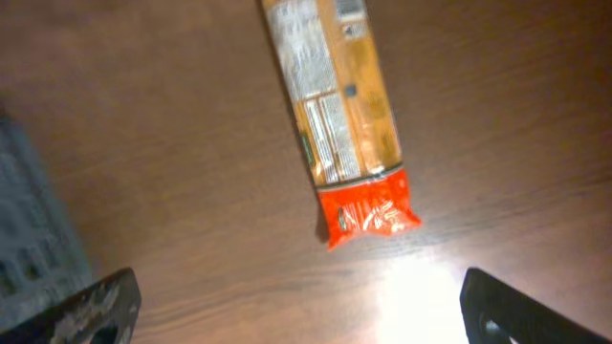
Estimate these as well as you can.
### Give the two-axis move, ignoring depth, that centers the gripper on the long orange-red plastic pasta packet at [334, 105].
25 millimetres right, then 13 millimetres up

### how far do I still have to push forward to be even with the long orange-red plastic pasta packet at [334, 105]
188 millimetres

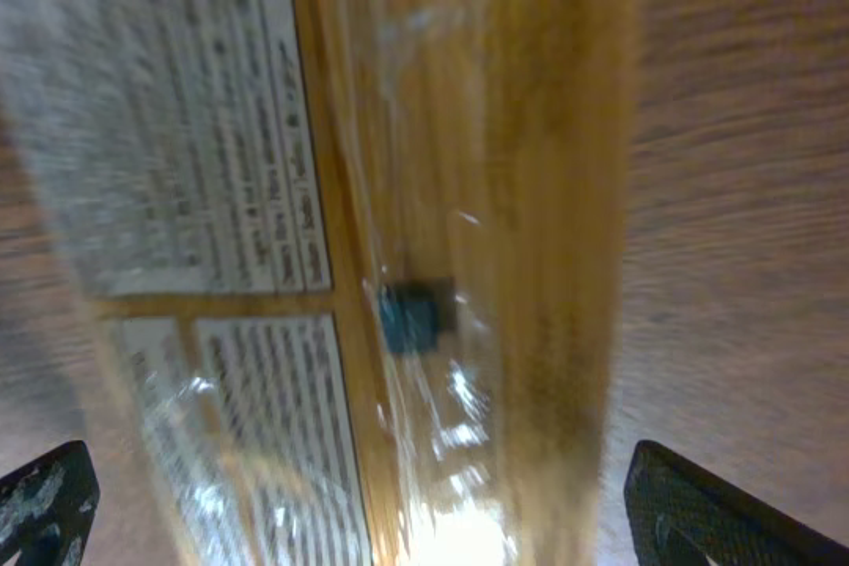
### Give the two-axis move, ignoring depth, that centers the gripper on the orange packet at [338, 283].
3 millimetres left, then 46 millimetres up

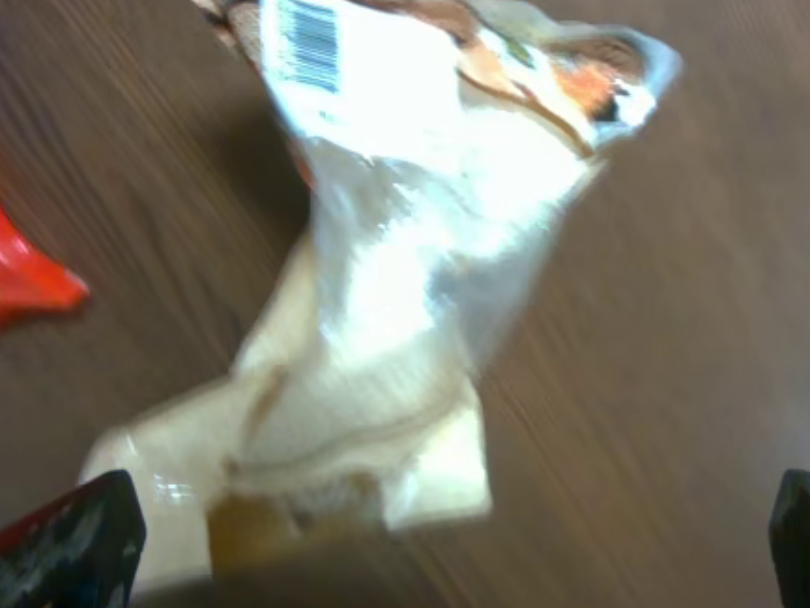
### Give the two-axis move, ignoring depth, that centers the gripper on the crumpled cream bag at [375, 266].
22 millimetres left, then 12 millimetres up

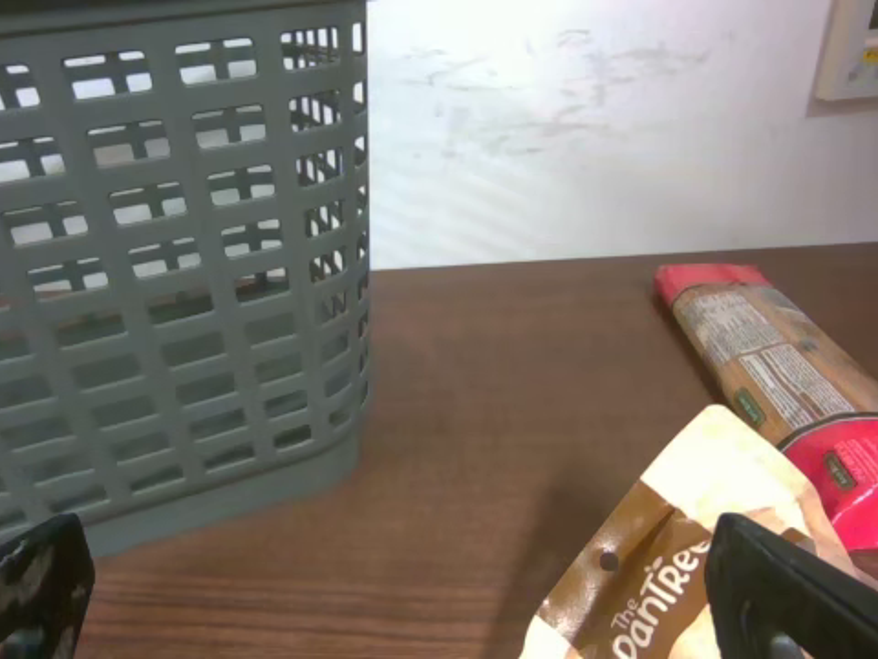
### Give the two-axis move, ignoring depth, that centers the gripper on the brown snack bag at [675, 551].
100 millimetres right, then 95 millimetres down

